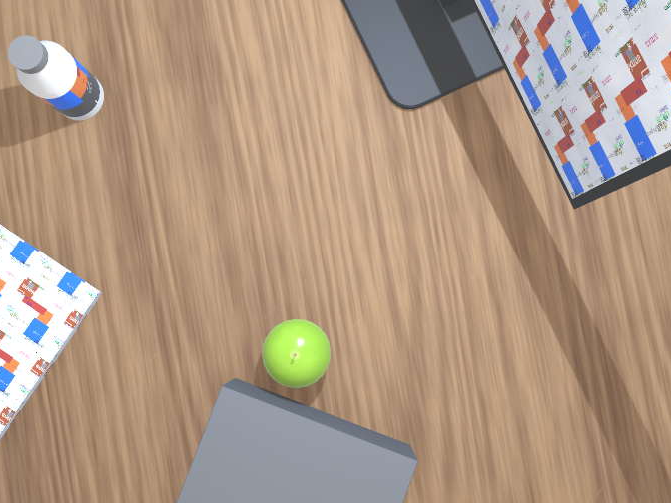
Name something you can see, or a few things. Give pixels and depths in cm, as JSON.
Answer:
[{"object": "bottle", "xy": [56, 77], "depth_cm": 75.0}]

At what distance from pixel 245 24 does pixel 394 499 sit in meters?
0.497

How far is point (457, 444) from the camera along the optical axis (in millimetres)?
832

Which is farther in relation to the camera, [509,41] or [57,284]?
[57,284]

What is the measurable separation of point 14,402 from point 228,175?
308 mm

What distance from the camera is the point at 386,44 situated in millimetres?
853

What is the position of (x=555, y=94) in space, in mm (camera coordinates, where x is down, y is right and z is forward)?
(-120, 168, 627)

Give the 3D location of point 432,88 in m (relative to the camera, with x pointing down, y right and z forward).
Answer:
(-0.168, 0.100, 0.849)

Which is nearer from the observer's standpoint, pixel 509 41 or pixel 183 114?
pixel 509 41

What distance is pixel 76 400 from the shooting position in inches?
33.07

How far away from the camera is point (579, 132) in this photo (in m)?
0.615

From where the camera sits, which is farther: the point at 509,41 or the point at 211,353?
the point at 211,353

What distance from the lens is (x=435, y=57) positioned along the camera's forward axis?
0.851 metres

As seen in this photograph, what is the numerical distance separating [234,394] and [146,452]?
0.498 feet

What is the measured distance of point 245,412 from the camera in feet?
2.442

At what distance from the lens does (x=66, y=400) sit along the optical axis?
33.08 inches

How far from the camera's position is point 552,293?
842mm

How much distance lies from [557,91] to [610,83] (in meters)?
0.097
